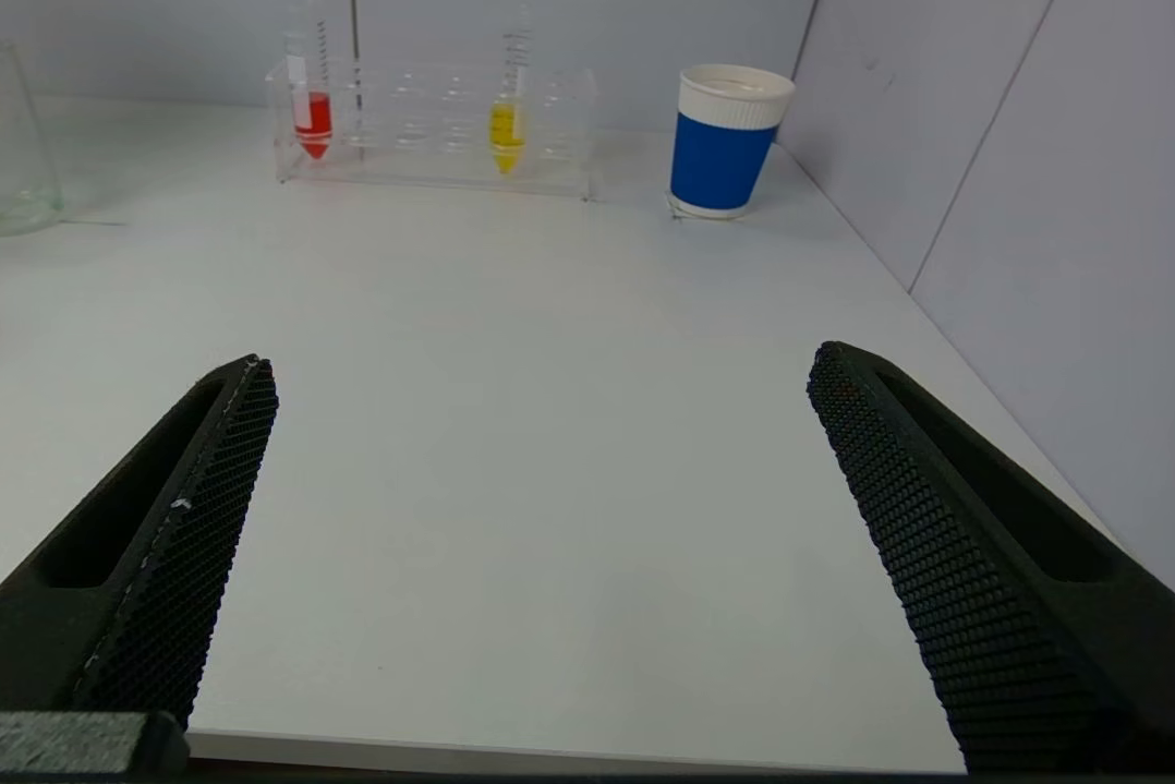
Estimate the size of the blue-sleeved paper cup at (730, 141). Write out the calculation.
True span ≈ 11.0 cm
Endpoints: (722, 218), (739, 66)
Apparent span = sqrt((739 - 722)^2 + (218 - 66)^2) = 153 px
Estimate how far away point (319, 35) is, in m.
0.49
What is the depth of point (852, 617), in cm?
24.9
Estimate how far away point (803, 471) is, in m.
0.31
